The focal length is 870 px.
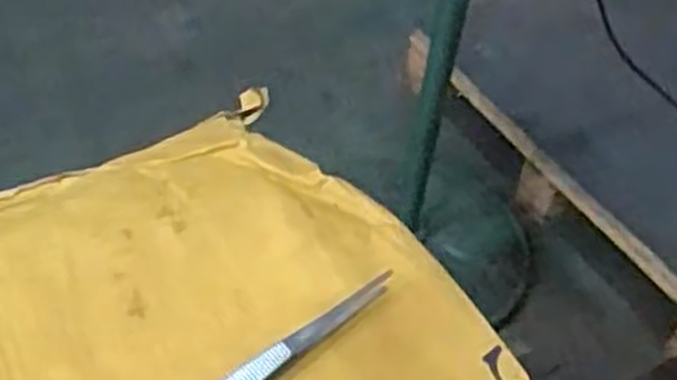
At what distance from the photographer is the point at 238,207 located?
446 mm

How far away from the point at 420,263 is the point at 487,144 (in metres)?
1.024

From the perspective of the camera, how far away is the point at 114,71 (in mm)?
1765

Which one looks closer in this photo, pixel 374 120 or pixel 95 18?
pixel 374 120

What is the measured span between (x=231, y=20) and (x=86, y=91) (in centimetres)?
33.3

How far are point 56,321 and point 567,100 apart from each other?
1298 millimetres

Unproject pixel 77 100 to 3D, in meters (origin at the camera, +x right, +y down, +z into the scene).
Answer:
(-0.541, -0.187, 1.765)

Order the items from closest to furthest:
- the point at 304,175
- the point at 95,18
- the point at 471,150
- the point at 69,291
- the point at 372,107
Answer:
the point at 69,291
the point at 304,175
the point at 471,150
the point at 372,107
the point at 95,18

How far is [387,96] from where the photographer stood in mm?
1597

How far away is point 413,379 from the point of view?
40.1 centimetres

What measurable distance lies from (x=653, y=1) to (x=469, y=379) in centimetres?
141.1

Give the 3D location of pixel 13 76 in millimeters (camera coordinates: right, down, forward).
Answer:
(-683, -240, 1783)

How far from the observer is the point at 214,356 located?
40.5 cm

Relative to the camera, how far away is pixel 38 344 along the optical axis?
0.391 m

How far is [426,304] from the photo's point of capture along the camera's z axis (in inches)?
16.48

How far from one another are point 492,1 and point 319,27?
0.351m

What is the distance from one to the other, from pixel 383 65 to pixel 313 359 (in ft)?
4.149

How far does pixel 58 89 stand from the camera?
5.819 ft

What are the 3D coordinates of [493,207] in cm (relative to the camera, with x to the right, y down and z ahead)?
(24.3, 2.9, 140.7)

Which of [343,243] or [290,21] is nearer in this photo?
[343,243]

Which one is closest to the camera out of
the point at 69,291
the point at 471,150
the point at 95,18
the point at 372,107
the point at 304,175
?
the point at 69,291

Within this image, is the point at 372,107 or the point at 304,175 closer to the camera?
the point at 304,175

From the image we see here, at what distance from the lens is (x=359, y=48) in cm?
166.8
